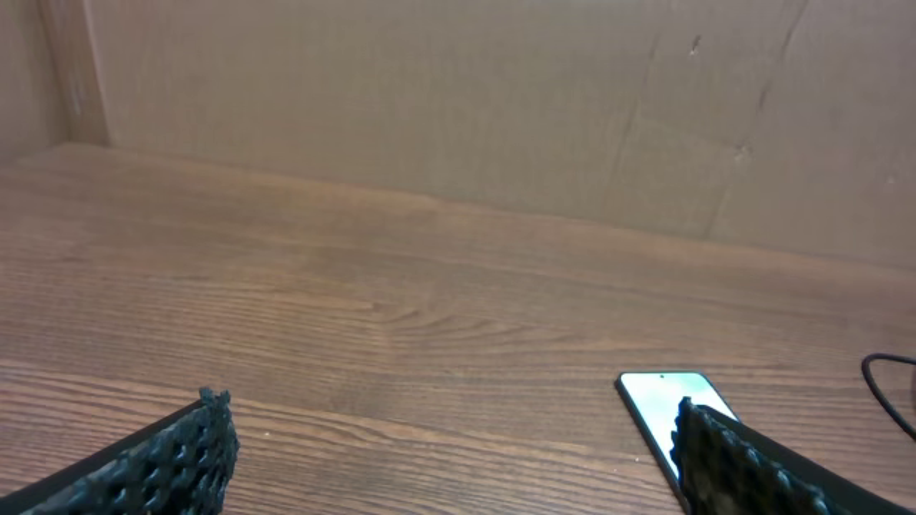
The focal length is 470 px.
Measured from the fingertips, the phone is 294 mm away.
